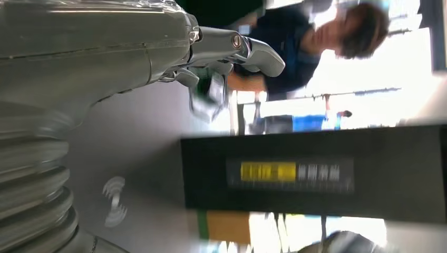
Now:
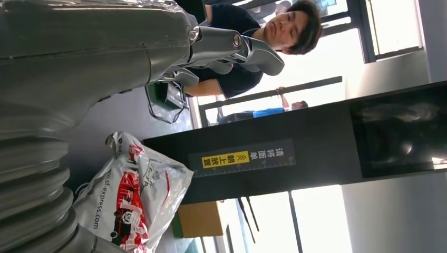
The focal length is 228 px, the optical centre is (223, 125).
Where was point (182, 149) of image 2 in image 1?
[221, 151]
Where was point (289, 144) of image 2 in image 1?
[348, 164]
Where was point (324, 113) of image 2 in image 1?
[402, 132]
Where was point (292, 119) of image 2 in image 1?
[358, 137]
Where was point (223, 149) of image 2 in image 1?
[266, 158]
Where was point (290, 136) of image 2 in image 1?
[352, 154]
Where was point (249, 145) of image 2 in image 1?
[298, 157]
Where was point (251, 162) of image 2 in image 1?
[299, 177]
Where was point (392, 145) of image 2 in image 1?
out of view
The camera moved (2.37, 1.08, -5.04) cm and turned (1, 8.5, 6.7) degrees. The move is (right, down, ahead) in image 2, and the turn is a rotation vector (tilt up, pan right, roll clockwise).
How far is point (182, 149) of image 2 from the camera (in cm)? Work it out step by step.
Same point in image 1: (221, 151)
Lens distortion: small
With the camera's turn undone = (221, 151) rotated by (-1, -8.5, -6.7) degrees = (190, 157)
Shift in x = 190 − 182 = 8 px, too small to triangulate
Estimated depth ≈ 47.4 cm
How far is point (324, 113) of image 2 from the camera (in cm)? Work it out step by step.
Same point in image 1: (402, 132)
Lens distortion: small
With the camera's turn undone = (402, 132) rotated by (-1, -8.5, -6.7) degrees = (353, 118)
Shift in x = 353 − 324 = 29 px
Pixels from centre = 353 − 223 = 130 px
Depth = (focal length × move right − pixels from centre × move ahead) / shift = (228 × 2.37 − 130 × (-5.04)) / 29 = (540.36 − (-655.2)) / 29 = 1195.56 / 29 = 41.2 cm
